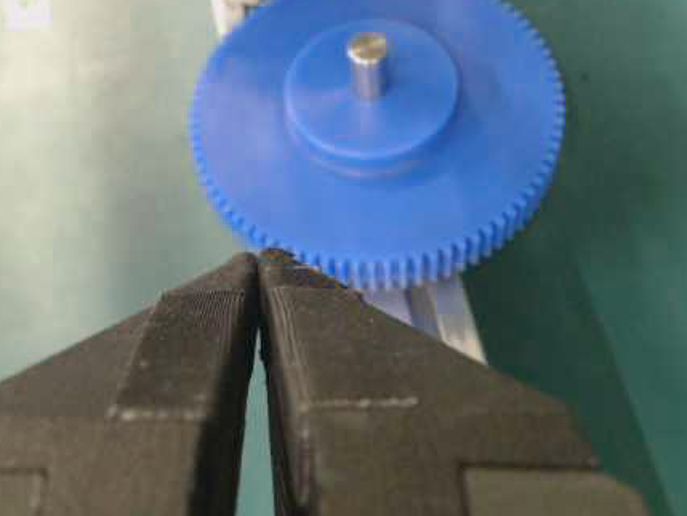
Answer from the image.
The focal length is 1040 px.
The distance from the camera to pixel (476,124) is 12.8 inches.
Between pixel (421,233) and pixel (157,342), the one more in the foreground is pixel (157,342).
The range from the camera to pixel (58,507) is 2.8 inches.
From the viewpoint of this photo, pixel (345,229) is 12.3 inches away.
